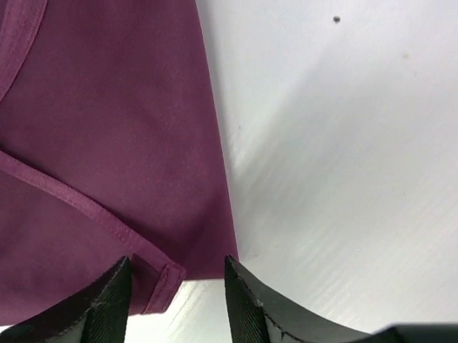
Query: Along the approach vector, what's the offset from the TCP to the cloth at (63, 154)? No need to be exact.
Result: Around 5 cm to go.
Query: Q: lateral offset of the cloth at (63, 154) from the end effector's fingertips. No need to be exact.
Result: It's 5 cm to the left.
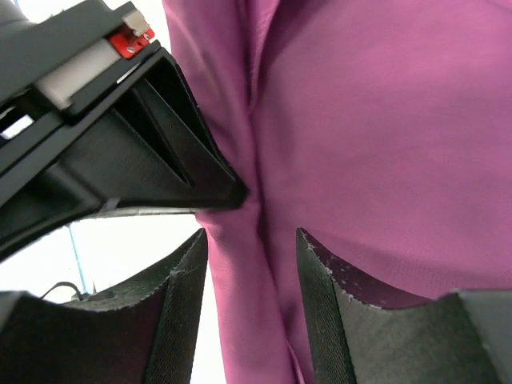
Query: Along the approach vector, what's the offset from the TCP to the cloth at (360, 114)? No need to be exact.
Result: Around 3 cm to go.
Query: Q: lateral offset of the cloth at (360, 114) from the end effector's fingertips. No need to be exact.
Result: It's 5 cm to the right.
